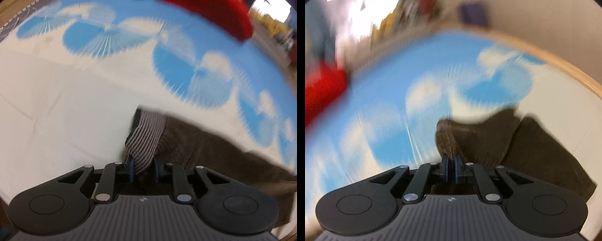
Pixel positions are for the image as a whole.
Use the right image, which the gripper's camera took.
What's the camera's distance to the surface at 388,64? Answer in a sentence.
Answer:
The distance between the lens and the surface at 388,64 is 738 millimetres.
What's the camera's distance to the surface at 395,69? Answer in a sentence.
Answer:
The distance between the lens and the surface at 395,69 is 647 millimetres.
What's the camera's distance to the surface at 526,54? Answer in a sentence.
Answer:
The distance between the lens and the surface at 526,54 is 442 millimetres.
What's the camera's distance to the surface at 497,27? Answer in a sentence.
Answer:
The distance between the lens and the surface at 497,27 is 905 millimetres.
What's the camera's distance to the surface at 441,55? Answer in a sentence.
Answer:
The distance between the lens and the surface at 441,55 is 605 millimetres.
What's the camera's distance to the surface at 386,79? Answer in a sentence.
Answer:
The distance between the lens and the surface at 386,79 is 600 millimetres.
